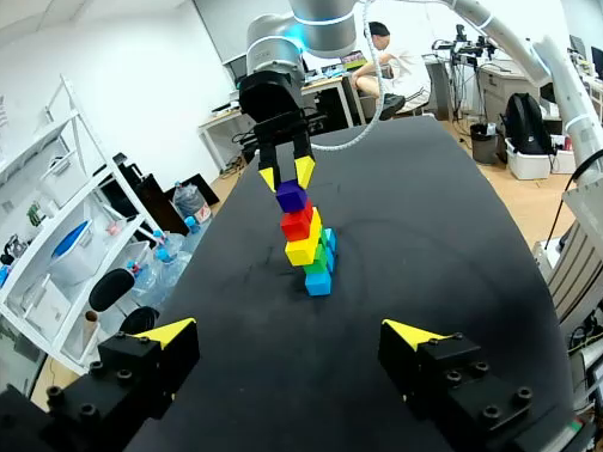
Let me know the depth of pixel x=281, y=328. Relative to the camera, pixel x=281, y=328 sits at a depth of 0.342m.
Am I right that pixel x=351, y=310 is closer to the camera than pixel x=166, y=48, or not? yes
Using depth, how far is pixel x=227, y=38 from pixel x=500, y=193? The segment joining pixel x=227, y=38 and pixel x=500, y=193 has a length of 3.681m.
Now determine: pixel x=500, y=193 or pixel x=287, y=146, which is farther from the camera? Of pixel x=500, y=193 and pixel x=287, y=146, the one farther from the camera is pixel x=500, y=193.
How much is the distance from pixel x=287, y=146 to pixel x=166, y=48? The estimated distance from pixel x=166, y=48 to pixel x=287, y=146 is 2.670m.
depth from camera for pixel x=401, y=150 The distance between the lens and pixel x=401, y=150 is 0.627m.
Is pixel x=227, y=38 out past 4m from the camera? no
